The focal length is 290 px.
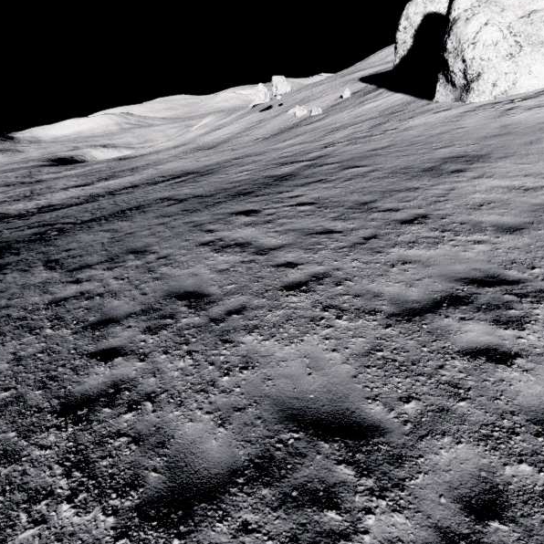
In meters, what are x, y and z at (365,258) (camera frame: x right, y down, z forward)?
(2.10, -0.30, 6.67)

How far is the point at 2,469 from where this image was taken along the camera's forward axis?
3245 mm

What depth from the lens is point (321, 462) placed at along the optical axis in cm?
298

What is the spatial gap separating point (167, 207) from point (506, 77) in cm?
2162

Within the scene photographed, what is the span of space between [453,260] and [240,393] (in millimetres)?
5089

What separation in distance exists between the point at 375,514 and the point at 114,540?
2364mm

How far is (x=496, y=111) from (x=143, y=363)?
21.5 metres

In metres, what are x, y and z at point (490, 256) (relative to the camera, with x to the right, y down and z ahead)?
(4.45, -0.32, 6.09)

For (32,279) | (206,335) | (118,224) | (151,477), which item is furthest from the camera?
(118,224)

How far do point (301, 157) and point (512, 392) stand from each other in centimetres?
1857

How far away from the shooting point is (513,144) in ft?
39.8

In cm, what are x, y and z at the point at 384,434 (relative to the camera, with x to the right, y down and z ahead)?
(122, 177, 317)

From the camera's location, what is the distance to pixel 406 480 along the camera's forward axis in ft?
9.04

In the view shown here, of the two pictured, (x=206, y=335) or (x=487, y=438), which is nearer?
(x=487, y=438)

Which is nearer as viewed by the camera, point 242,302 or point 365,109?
point 242,302

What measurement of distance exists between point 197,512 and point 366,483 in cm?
163

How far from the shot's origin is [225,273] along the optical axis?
7.04m

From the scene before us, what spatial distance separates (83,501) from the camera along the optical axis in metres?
2.87

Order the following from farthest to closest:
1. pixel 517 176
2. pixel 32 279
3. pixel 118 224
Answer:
1. pixel 118 224
2. pixel 517 176
3. pixel 32 279

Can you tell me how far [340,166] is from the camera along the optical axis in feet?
48.6

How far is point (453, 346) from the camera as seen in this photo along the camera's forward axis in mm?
4161

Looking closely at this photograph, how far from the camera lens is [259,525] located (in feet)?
8.39

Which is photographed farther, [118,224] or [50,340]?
[118,224]
